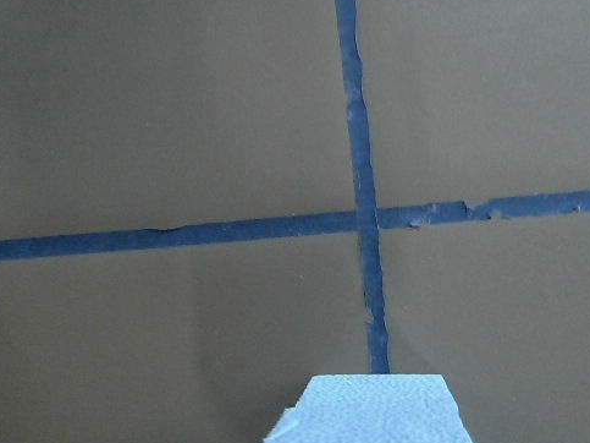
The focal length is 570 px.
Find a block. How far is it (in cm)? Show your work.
Location: (353, 422)
Edge pixels: (277, 422), (461, 422)
Span in the image = 461 - 277 = 184 px
Physical span: about 6.2 cm
Distance from the camera = focal length * physical span / span in the image = 570 * 6.2 / 184 = 19.2 cm
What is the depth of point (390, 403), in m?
0.215
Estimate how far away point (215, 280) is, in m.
0.269
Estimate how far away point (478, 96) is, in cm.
27.7
